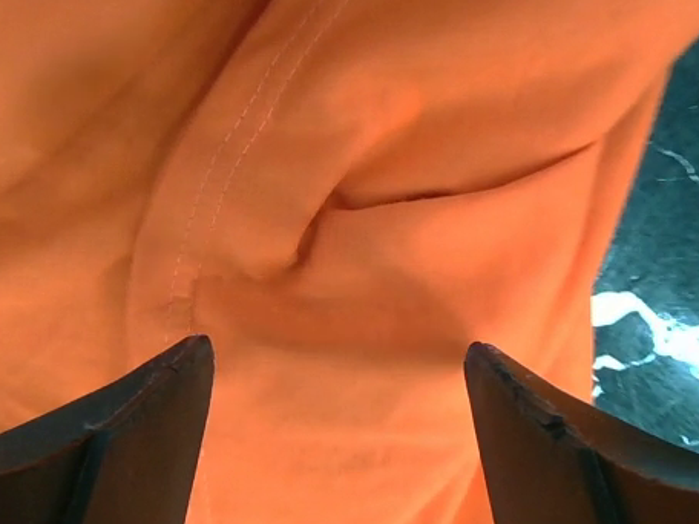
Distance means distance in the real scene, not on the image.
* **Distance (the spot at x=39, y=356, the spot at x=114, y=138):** 0.069 meters
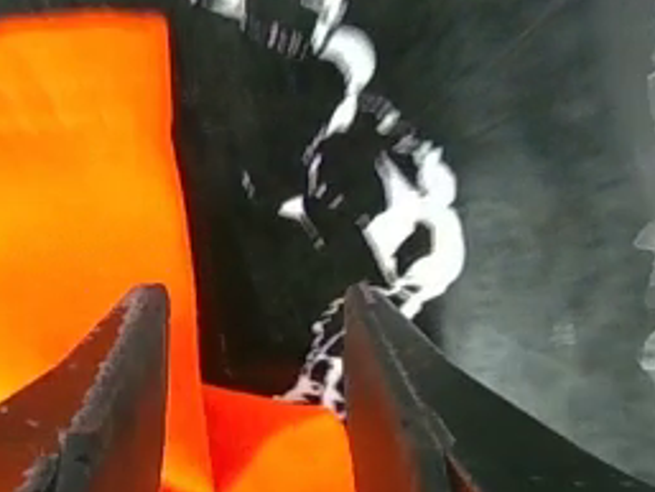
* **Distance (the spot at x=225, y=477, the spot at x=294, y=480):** 0.012 meters
